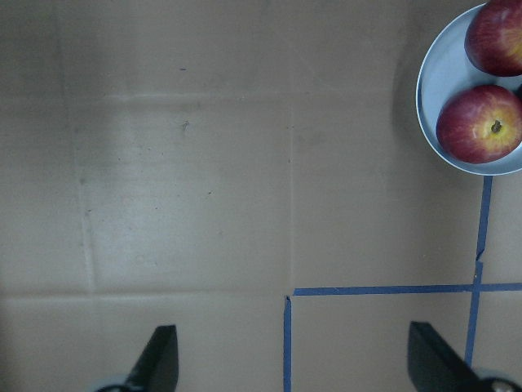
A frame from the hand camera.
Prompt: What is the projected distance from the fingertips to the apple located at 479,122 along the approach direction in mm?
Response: 213

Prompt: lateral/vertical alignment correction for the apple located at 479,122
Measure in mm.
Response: 196 right, 110 up

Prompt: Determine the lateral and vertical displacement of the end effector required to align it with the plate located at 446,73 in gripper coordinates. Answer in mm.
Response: 189 right, 168 up

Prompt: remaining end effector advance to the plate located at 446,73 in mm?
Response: 268

